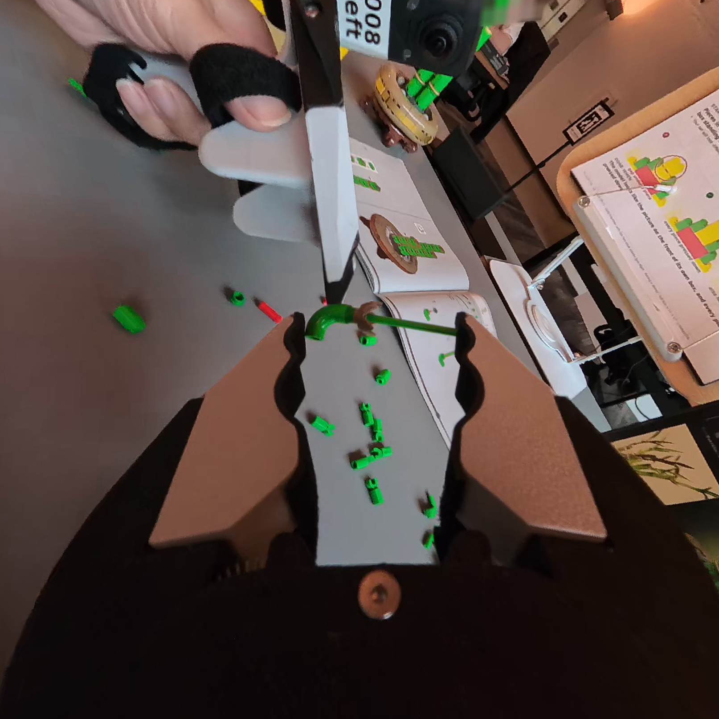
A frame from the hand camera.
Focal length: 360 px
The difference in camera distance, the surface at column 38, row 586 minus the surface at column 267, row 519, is 5.1 centimetres.
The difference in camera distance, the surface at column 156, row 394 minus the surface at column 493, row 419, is 8.1 centimetres.
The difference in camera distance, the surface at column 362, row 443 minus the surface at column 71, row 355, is 7.3 centimetres.
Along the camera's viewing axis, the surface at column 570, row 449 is 7.4 centimetres out.
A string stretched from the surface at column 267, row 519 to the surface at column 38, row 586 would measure 10.3 centimetres.
